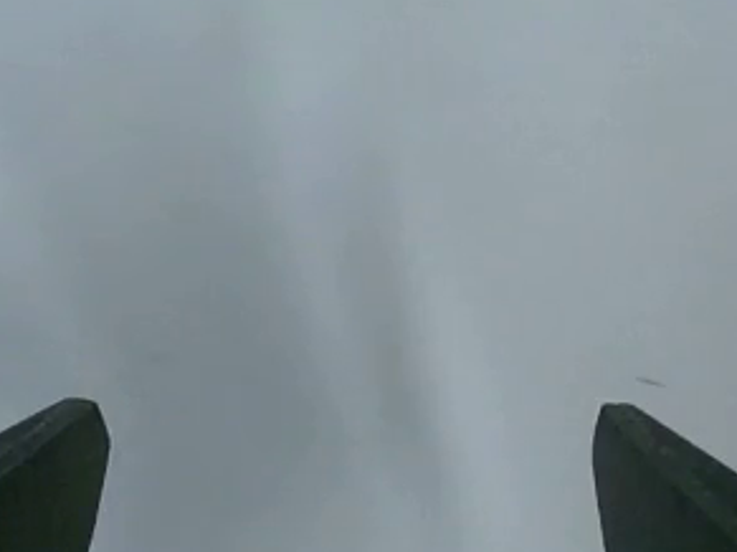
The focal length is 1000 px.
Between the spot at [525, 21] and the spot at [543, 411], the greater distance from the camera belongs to the spot at [543, 411].
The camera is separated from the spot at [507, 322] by 30.0 centimetres.
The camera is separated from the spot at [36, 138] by 25.3 centimetres.
